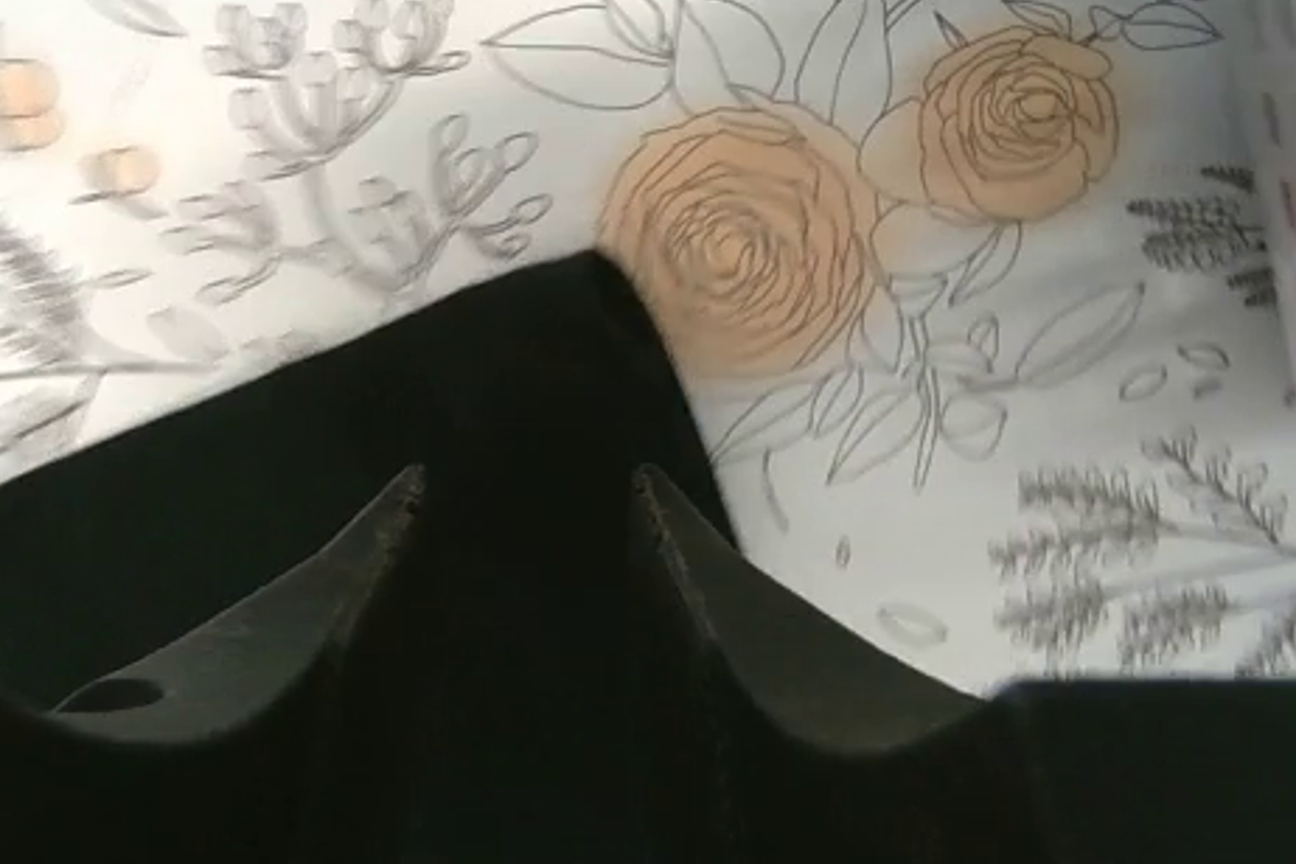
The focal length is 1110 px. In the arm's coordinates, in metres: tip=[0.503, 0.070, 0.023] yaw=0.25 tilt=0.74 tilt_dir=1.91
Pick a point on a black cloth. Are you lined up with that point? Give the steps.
Black cloth: at (528, 388)
Spot straight below the gripper: (538, 470)
Gap right in the image ≈ -0.002 m
Gap up in the image ≈ 0.012 m
Image right, in the arm's axes = (cos(yaw), sin(yaw)) = (cos(0.25), sin(0.25)) = (0.969, 0.247)
Image up, in the arm's axes = (-sin(yaw), cos(yaw)) = (-0.247, 0.969)
Move = gap right × image right + gap up × image up = -0.002 × (0.969, 0.247) + 0.012 × (-0.247, 0.969) = (-0.005, 0.011) m
New position = tip + move = (0.503, 0.070) + (-0.005, 0.011) = (0.498, 0.081) m
Length of the move = √((-0.005)² + 0.011²) = 0.012 m
Lined up (within 0.02 m)? 0.012 < 0.02, so yes
